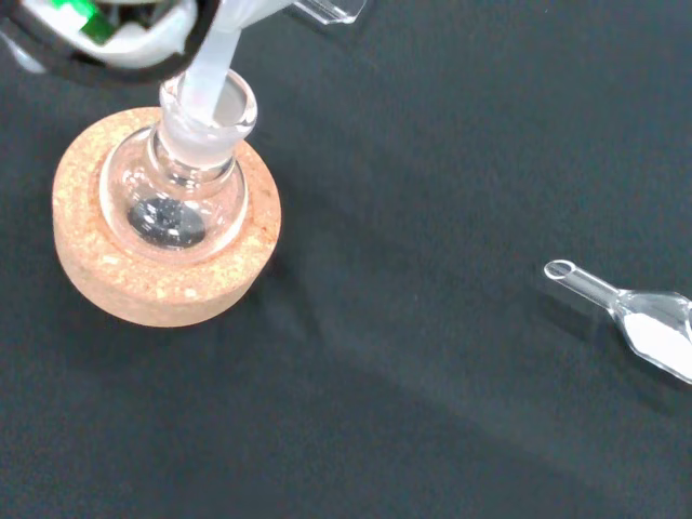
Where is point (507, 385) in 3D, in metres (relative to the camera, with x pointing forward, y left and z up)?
(0.296, -0.071, -0.056)

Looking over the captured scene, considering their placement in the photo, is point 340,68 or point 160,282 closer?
point 160,282

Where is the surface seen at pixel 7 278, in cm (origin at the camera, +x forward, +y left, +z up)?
(23.4, 12.0, -0.6)

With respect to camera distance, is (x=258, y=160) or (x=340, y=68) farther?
(x=340, y=68)

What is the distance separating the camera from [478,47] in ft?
1.25

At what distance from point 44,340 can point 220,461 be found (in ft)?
0.24

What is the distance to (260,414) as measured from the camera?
24.8 cm

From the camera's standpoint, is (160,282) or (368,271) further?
(368,271)

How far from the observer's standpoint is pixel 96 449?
0.22 meters

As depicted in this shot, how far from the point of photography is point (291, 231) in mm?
285

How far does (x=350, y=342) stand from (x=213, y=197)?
0.296 feet

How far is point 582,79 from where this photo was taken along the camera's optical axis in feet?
1.33

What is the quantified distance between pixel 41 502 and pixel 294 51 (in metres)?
0.23

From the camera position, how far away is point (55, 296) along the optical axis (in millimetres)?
238

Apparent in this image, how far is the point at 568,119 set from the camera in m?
0.38

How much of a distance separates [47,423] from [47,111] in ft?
0.40

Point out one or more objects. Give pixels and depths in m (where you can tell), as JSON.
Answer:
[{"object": "flask", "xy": [177, 184], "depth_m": 0.211}, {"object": "cork ring", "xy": [120, 287]}]

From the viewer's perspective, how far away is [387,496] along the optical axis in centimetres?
25.5
